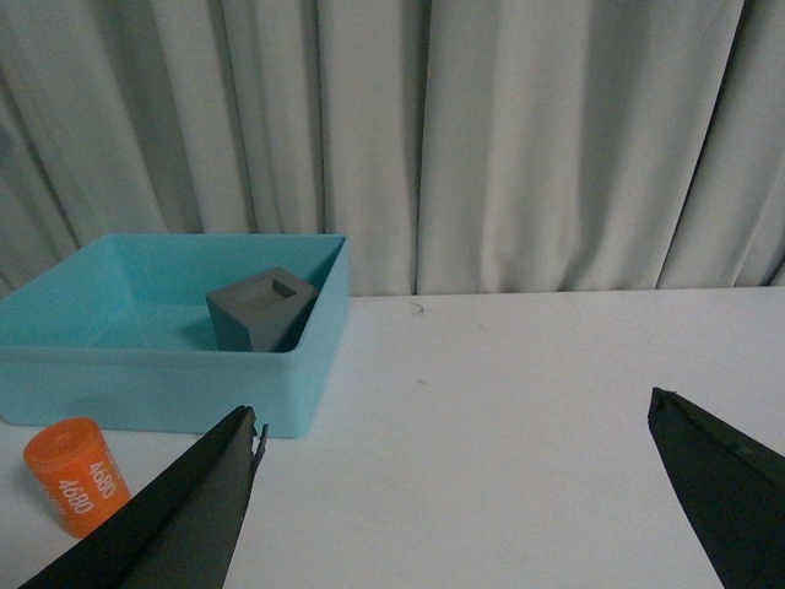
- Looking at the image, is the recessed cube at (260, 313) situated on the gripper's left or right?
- left
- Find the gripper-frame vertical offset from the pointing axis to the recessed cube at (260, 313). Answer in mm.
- down 179 mm
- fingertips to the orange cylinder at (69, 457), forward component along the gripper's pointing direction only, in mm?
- 155 mm
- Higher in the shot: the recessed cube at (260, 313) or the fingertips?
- the recessed cube at (260, 313)
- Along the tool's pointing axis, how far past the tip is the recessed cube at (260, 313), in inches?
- 12.9 in
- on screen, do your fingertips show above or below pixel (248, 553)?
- above
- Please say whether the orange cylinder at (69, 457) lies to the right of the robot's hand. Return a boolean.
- false
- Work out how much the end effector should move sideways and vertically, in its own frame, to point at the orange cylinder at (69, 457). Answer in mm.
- left 229 mm; down 188 mm
